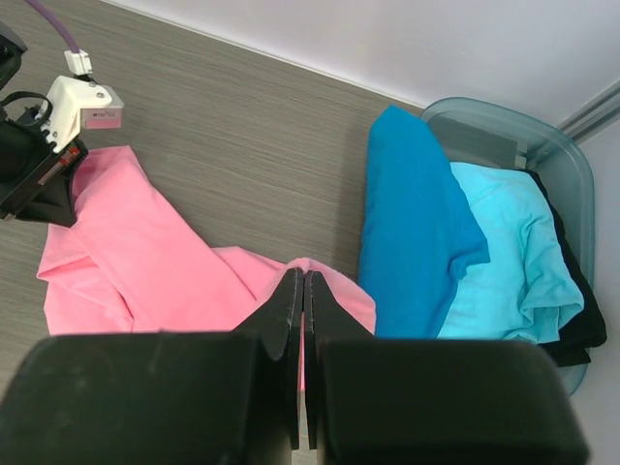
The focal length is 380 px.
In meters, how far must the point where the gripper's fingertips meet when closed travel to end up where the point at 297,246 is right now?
0.339

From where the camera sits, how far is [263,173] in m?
0.511

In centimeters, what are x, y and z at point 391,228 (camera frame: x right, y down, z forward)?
(8.2, -0.4, 38.9)

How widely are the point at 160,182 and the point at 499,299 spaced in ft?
1.463

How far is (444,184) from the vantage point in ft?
1.365

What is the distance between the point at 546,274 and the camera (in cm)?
44.0

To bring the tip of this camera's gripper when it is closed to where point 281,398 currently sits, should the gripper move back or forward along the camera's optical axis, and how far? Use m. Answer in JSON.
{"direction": "back", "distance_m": 0.094}

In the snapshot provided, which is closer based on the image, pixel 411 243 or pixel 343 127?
pixel 411 243

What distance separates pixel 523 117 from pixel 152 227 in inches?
19.69

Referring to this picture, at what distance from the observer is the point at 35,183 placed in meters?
0.349

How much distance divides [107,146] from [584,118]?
0.648 m

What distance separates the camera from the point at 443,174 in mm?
416

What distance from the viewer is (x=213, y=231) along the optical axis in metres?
0.478

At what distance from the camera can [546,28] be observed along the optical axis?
43.5 cm

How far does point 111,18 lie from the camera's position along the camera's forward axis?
550 mm

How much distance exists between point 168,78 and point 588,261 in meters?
0.602

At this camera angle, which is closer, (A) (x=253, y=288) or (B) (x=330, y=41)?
(A) (x=253, y=288)

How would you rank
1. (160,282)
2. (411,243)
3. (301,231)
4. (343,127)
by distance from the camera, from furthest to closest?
(343,127), (301,231), (160,282), (411,243)

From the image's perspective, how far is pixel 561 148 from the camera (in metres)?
0.509

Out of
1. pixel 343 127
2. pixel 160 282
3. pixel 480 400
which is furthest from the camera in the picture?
pixel 343 127

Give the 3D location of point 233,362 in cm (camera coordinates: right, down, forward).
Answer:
(-0.7, 1.2, 3.4)

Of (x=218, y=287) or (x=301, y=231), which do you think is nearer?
(x=218, y=287)

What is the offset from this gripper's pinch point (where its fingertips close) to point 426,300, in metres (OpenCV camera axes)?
(0.120, 0.052, 0.236)

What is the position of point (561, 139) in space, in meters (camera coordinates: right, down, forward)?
(0.336, -0.124, 0.505)

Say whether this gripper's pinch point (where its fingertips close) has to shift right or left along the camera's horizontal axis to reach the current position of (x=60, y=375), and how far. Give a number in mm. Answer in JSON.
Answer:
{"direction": "left", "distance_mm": 19}

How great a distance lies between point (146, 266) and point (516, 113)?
1.680 ft

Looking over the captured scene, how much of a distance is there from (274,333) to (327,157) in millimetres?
468
